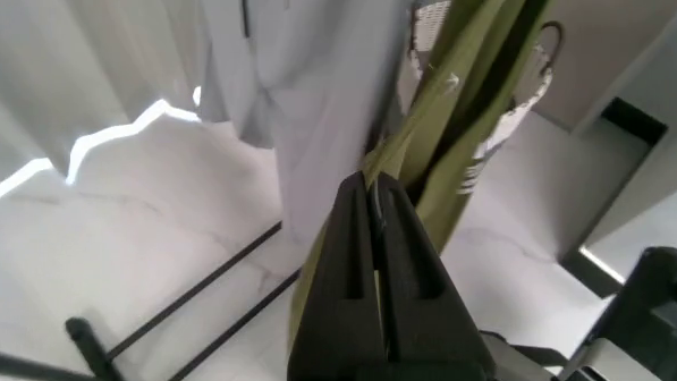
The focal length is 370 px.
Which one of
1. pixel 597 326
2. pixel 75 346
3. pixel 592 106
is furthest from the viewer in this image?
pixel 592 106

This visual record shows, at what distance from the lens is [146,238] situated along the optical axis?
98.8 centimetres

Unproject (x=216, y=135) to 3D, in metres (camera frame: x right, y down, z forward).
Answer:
(-0.405, -0.183, 1.219)

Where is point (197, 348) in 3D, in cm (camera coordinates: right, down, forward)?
(-32.8, 36.9, 85.2)

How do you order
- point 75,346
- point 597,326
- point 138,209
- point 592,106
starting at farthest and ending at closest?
point 592,106, point 138,209, point 75,346, point 597,326

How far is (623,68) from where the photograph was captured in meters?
1.23

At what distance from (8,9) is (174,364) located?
0.86 m

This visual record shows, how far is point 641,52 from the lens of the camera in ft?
3.85

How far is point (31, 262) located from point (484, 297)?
3.907ft

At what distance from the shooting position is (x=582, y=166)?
52.94 inches

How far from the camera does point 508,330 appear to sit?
0.97m

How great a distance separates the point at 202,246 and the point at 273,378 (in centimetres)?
38.6

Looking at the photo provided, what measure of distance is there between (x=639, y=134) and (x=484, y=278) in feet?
3.31

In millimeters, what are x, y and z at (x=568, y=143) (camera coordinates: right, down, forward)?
(875, -180, 1408)

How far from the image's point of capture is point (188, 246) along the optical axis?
0.99 m

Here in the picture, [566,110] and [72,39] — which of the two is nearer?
[72,39]

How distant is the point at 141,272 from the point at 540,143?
139.5 centimetres

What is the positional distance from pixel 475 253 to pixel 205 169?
2.795 feet

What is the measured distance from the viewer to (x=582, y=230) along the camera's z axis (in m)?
1.18

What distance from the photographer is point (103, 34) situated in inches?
37.48

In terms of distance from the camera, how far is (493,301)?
101.2 cm

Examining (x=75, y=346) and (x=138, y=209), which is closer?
(x=75, y=346)
